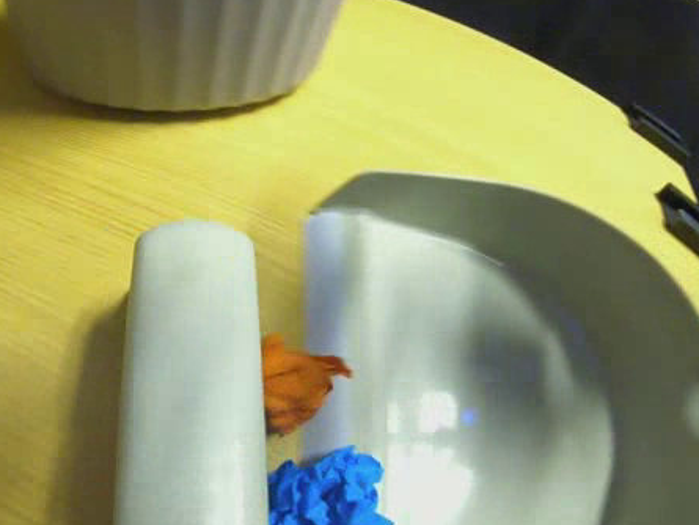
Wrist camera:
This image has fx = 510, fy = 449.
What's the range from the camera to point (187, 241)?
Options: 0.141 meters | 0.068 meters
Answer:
0.141 meters
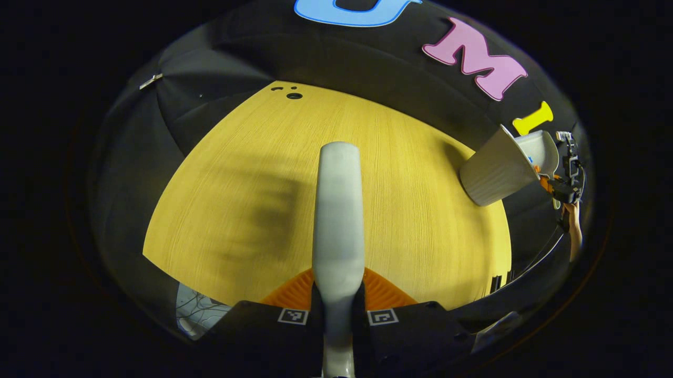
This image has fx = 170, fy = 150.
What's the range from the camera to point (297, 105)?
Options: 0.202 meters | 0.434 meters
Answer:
0.434 meters
